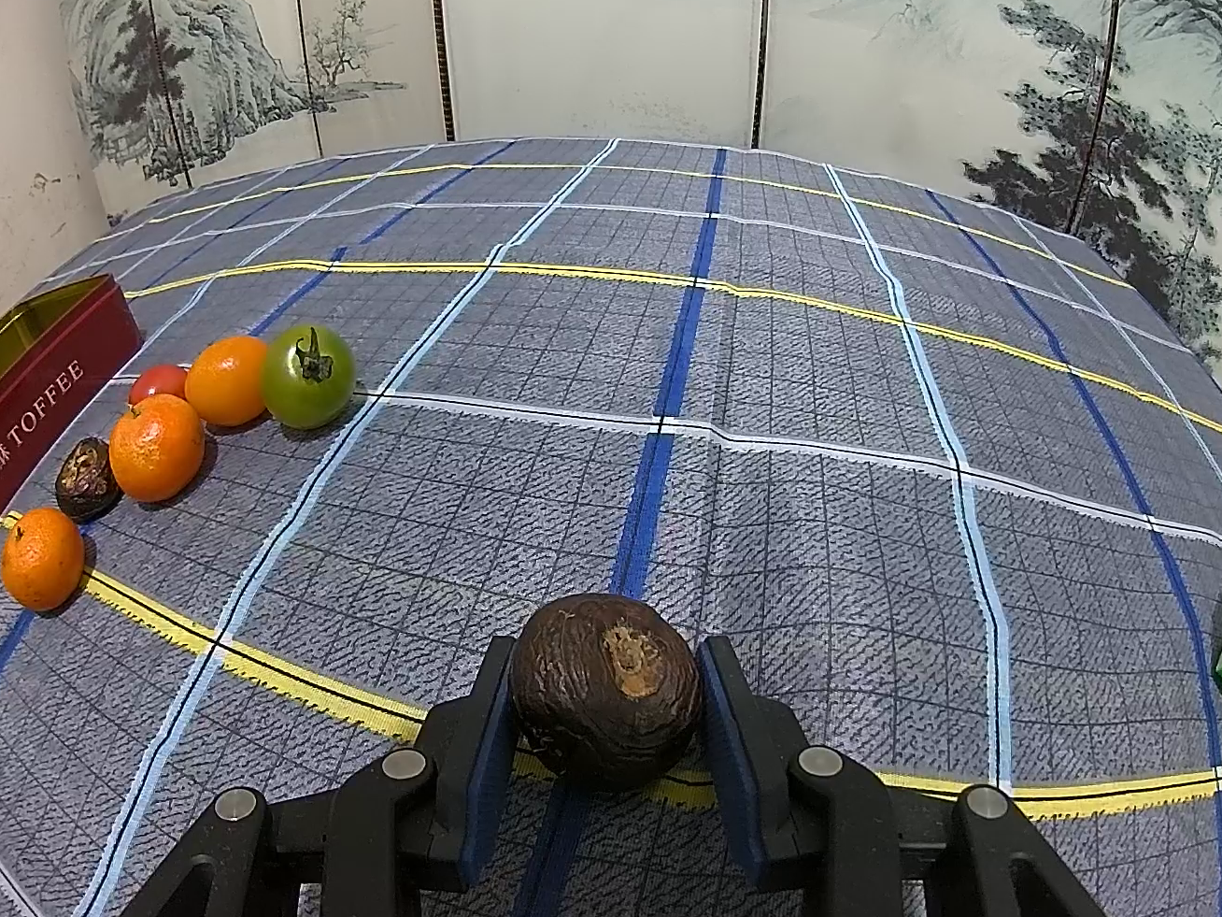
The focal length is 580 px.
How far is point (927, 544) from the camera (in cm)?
14.8
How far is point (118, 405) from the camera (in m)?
0.209
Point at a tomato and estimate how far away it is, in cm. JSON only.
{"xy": [306, 369], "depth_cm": 16.5}
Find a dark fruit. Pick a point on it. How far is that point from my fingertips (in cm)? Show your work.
Where the fingertips would meet: pixel (609, 666), depth ≈ 12.9 cm
Dark fruit: pixel (602, 673), depth ≈ 9.7 cm
Forward = object depth − fingertip depth = 9.7 − 12.9 = -3.2 cm
Right of the fingertips ≈ -0.2 cm
Down from the fingertips ≈ -0.8 cm
Distance = √(forward² + right² + down²) = √((-3.2)² + (-0.2)² + (-0.8)²) = 3.3 cm
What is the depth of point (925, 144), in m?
0.590
